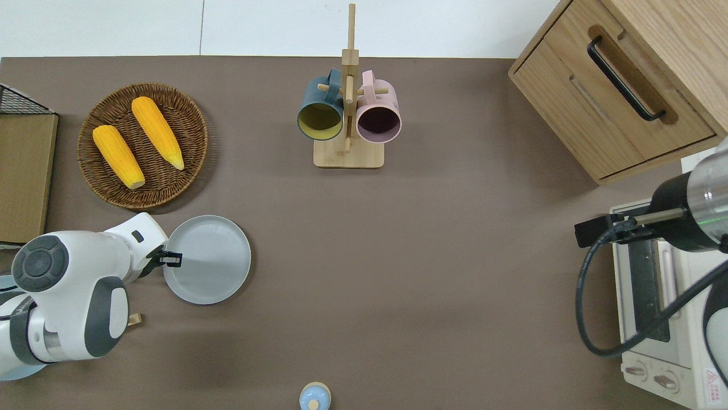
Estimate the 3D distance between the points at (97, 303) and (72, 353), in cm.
6.8
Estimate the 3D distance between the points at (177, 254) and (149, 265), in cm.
6.5
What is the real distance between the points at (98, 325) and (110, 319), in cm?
1.9
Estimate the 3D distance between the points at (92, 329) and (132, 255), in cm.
13.5
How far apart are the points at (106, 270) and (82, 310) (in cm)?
6.2
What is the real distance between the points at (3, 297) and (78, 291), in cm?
12.4
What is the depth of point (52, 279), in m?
0.480
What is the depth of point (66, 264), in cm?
48.6
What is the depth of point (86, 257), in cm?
51.5
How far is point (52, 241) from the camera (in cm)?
49.3
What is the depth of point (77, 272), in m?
0.499
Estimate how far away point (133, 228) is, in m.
0.636
